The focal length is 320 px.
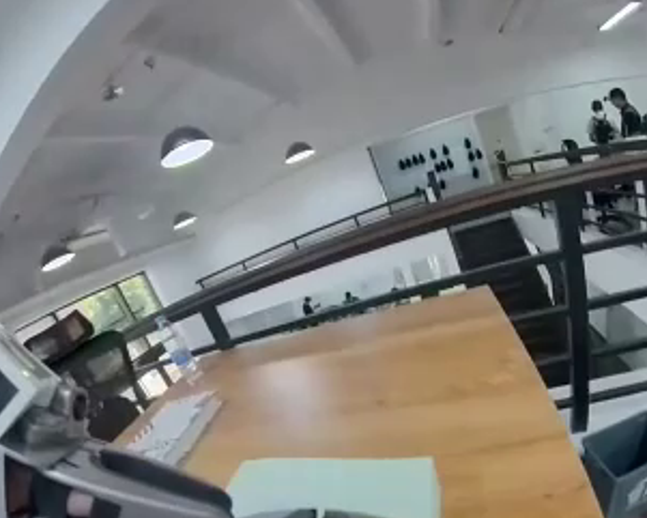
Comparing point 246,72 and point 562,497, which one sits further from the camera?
point 246,72

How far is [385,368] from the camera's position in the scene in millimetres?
590

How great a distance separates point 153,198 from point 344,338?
6749 millimetres

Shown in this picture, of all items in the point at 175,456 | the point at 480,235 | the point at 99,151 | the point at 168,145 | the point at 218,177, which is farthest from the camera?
the point at 218,177

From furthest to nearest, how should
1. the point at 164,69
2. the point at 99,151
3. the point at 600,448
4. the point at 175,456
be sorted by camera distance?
the point at 99,151
the point at 164,69
the point at 600,448
the point at 175,456

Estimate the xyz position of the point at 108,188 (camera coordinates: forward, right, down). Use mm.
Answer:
(5312, -3730, -1426)

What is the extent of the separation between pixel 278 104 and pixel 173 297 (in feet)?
17.327

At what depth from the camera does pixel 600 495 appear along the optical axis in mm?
575

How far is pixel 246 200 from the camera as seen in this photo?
24.550 ft

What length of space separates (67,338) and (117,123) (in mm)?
4057

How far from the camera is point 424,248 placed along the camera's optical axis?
6.625 metres

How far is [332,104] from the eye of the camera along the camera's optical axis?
6.359m

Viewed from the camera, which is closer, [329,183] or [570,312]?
[570,312]

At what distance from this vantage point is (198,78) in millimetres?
4315

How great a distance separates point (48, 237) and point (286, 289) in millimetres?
4816

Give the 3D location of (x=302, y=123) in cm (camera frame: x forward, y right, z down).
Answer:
(665.8, -42.3, -274.0)

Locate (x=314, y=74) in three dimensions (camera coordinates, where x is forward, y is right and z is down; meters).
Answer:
(5.663, -0.146, -3.255)

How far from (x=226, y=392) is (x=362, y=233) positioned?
2.008ft

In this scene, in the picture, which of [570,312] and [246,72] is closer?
[570,312]

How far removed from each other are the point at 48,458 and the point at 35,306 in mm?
6178

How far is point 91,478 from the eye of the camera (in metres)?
0.121

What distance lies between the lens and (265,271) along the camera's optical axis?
1.145 m

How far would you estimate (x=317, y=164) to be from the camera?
7111 mm
